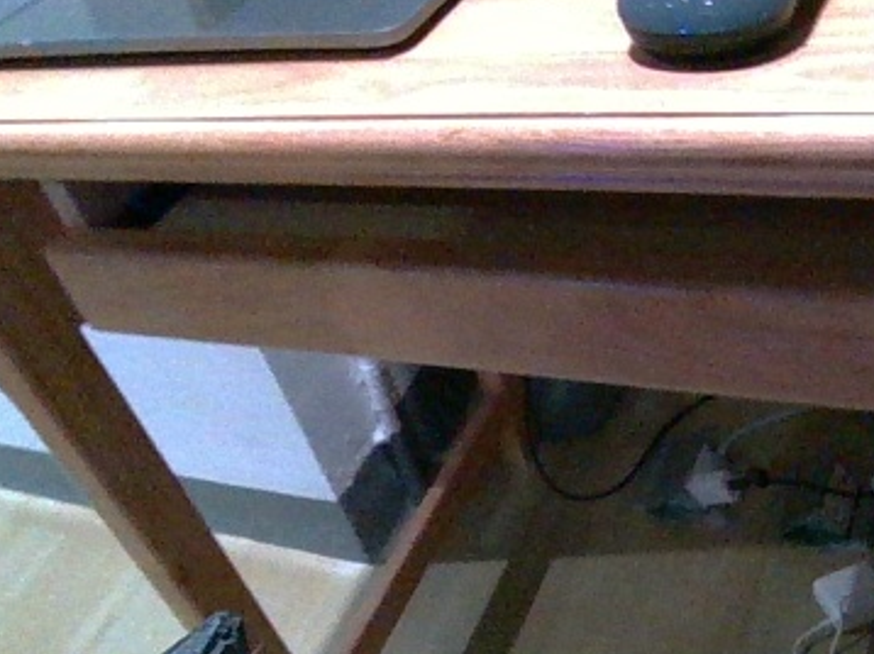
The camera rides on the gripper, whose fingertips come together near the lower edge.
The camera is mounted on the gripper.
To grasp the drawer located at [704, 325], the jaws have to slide right.
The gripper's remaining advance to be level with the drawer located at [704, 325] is 213mm.
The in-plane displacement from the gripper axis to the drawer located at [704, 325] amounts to 39mm to the right and 57mm down.
